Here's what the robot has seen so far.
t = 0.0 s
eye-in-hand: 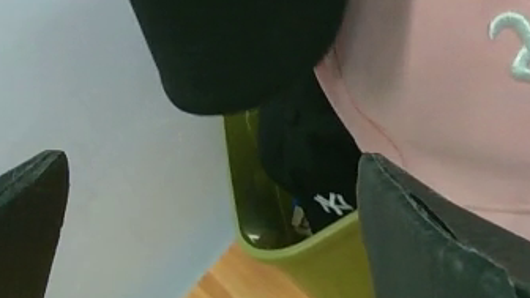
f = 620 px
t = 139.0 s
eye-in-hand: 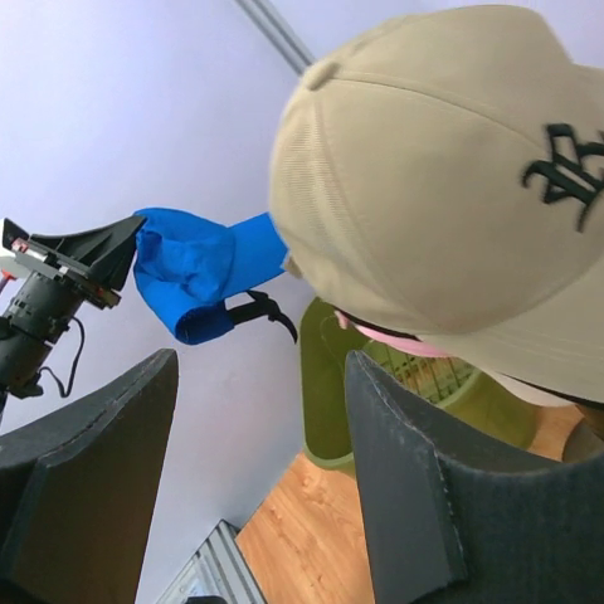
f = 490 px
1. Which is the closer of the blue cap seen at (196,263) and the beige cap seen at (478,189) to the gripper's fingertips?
The beige cap
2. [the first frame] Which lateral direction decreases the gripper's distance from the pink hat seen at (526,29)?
Right
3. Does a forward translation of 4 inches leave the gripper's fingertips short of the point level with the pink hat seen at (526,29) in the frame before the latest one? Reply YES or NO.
NO
